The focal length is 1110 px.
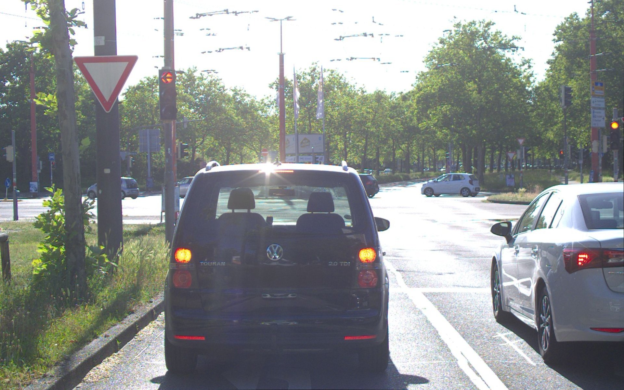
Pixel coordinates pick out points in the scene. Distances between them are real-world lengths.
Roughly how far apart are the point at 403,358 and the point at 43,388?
128 inches

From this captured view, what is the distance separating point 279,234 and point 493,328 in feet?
9.05

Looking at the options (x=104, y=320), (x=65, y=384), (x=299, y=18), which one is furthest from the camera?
(x=299, y=18)

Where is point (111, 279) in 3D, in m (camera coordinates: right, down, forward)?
(-2.17, 0.96, 12.15)

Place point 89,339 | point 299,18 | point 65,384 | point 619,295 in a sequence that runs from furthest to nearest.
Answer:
point 299,18, point 89,339, point 619,295, point 65,384

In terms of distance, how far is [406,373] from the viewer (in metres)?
8.74

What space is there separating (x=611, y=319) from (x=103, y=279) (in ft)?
19.5

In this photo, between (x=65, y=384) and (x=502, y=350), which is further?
(x=502, y=350)

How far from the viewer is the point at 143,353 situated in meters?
9.72

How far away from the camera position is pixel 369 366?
27.9ft

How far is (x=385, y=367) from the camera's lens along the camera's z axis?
27.1 feet

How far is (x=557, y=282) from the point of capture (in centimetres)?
886

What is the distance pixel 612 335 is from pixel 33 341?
4491 millimetres

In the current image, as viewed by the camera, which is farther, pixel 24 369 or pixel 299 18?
pixel 299 18

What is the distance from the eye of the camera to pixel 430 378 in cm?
851

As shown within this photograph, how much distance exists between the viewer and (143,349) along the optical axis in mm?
9865

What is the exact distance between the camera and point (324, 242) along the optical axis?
804cm

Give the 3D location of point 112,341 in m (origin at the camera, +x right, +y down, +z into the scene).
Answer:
(-1.70, 1.28, 9.58)

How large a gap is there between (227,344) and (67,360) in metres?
1.26

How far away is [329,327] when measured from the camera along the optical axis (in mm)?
7940

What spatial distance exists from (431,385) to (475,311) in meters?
4.74

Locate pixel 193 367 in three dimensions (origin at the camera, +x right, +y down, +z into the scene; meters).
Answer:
(-0.87, 1.32, 8.36)

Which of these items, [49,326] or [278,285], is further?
[49,326]
